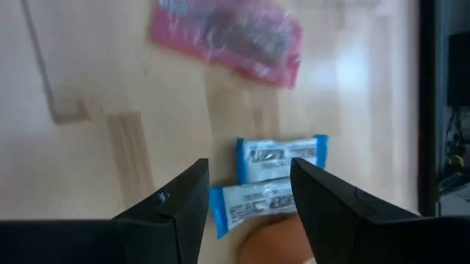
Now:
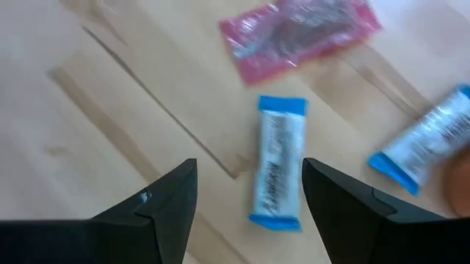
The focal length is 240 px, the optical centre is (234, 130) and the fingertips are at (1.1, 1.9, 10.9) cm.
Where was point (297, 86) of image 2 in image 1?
[195, 79]
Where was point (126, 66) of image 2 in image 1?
out of view
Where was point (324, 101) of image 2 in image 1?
[207, 107]
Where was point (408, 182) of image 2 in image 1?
[222, 224]
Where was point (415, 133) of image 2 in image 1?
[256, 189]
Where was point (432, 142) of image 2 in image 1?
[260, 202]
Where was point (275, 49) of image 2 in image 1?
[202, 29]
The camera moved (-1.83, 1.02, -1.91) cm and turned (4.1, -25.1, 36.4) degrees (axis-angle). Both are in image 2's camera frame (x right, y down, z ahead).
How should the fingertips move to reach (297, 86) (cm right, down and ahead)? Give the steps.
Match in image 1: (195, 79)
Lens distortion: small, but the shift is too small to rely on once the turn is undone
Estimated depth ≈ 17.9 cm
Right of the camera = (x - centre x) · depth / focal length = (297 - 234) · 17.9 / 240 = 4.7 cm
Down from the camera = (y - centre y) · depth / focal length = (86 - 130) · 17.9 / 240 = -3.3 cm
Offset = (right, down, depth) - fingertips = (4.7, -3.3, 17.9) - (1.1, 1.9, 10.9) = (3.6, -5.2, 7.0) cm
Would closing now pinch that exact spot? no
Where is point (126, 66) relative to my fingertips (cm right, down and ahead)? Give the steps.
Match in image 1: out of view, so can't triangulate
Estimated depth ≈ 18.0 cm
Right of the camera = (x - centre x) · depth / focal length = (126 - 234) · 18.0 / 240 = -8.1 cm
Down from the camera = (y - centre y) · depth / focal length = (66 - 130) · 18.0 / 240 = -4.8 cm
Offset = (right, down, depth) - fingertips = (-8.1, -4.8, 18.0) - (1.1, 1.9, 10.9) = (-9.2, -6.7, 7.1) cm
Would closing now pinch that exact spot? no
